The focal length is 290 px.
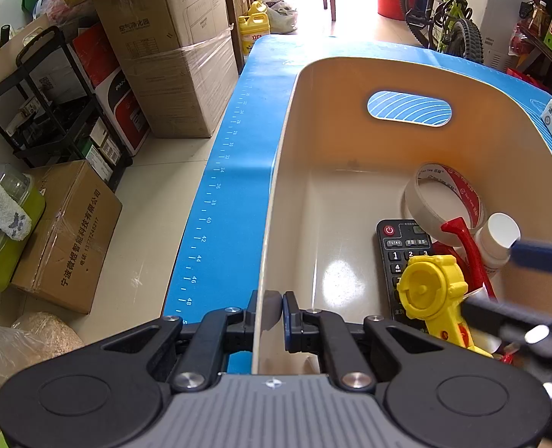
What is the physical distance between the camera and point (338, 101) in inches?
8.49

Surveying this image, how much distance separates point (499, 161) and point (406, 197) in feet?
0.333

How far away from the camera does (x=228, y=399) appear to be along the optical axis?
4.7 centimetres

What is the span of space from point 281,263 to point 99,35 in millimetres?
922

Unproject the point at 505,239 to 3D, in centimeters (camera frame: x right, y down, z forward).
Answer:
(16.5, 1.0, 15.6)

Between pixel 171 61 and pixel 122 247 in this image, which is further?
pixel 122 247

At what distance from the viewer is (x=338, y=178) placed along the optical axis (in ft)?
0.875

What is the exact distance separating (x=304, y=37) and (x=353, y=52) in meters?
0.102

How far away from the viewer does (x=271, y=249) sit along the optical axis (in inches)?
4.55

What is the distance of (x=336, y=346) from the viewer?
0.240ft

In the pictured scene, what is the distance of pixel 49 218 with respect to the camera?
0.569 meters

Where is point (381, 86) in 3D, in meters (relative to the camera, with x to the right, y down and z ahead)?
(0.086, -0.112, 0.202)

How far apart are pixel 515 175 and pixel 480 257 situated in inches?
3.30

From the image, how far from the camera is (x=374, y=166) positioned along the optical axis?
0.265 m

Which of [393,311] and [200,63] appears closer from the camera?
[393,311]

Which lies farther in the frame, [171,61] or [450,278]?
[171,61]

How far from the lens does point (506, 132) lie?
0.178 metres
